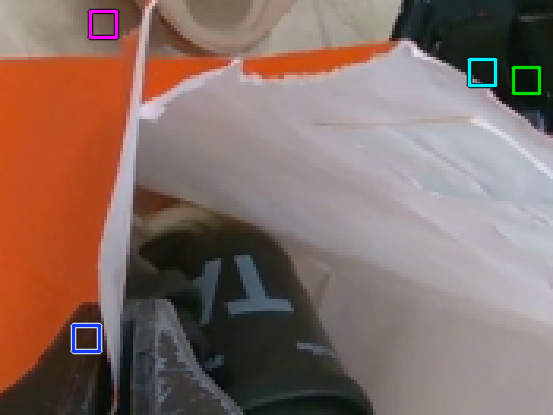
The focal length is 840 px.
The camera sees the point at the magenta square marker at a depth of 402 mm.
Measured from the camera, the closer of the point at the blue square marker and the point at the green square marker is the point at the blue square marker.
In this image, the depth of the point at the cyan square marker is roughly 496 mm.
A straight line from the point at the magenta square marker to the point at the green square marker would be 238 mm long.
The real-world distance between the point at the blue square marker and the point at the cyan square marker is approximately 414 mm.
